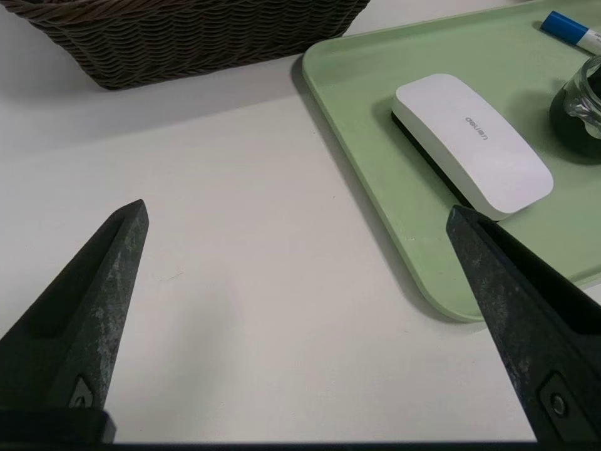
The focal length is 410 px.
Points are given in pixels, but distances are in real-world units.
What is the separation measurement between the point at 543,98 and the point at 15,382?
0.436 metres

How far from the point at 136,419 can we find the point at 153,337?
0.046 m

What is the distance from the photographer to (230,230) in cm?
27.9

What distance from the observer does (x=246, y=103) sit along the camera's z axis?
339 millimetres

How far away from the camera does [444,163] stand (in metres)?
0.305

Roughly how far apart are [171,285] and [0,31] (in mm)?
308

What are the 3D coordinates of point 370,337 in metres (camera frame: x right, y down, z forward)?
(0.043, 0.070, 0.256)

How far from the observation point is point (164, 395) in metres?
0.223

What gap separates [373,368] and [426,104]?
19.9cm

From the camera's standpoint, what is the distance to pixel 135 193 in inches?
11.20

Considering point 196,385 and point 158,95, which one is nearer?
point 196,385

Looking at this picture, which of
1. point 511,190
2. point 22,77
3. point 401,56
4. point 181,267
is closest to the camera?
point 181,267

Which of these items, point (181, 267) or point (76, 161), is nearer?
point (181, 267)

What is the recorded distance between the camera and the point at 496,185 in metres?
0.288

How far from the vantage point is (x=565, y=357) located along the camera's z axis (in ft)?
0.259

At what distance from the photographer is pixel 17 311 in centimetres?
23.4

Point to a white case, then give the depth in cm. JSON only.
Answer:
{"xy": [472, 141], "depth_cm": 30.0}

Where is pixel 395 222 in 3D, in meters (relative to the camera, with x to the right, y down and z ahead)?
(0.067, -0.002, 0.296)
